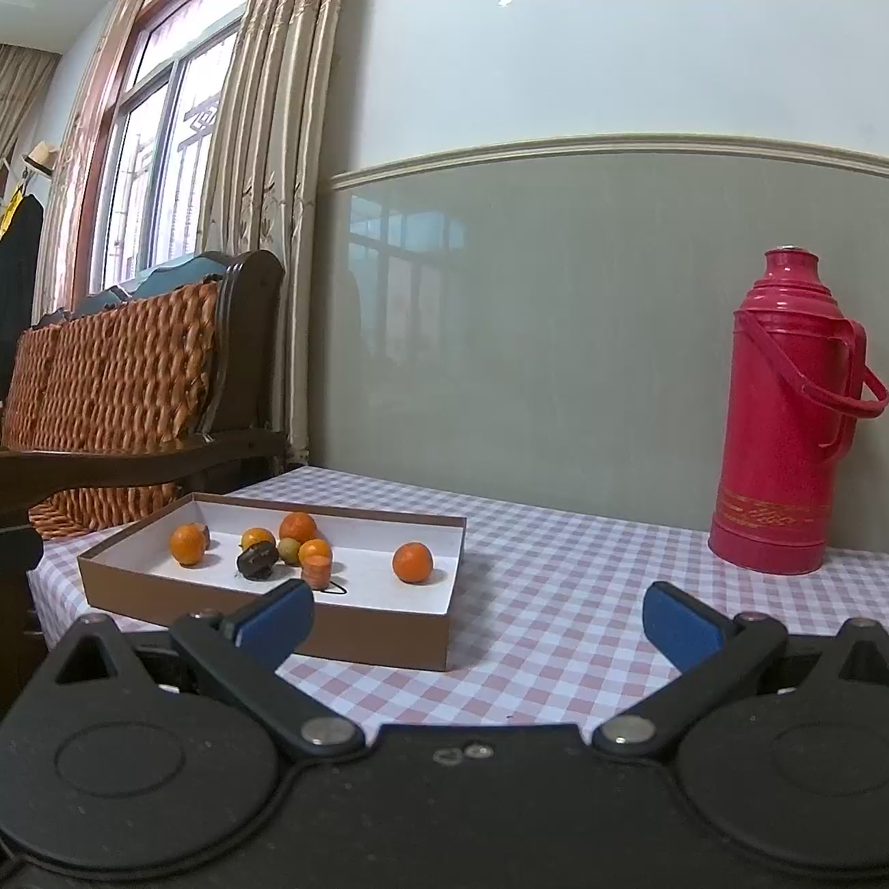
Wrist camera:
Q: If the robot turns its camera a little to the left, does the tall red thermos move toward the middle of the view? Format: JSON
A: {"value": "no"}
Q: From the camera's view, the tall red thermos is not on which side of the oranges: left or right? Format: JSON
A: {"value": "left"}
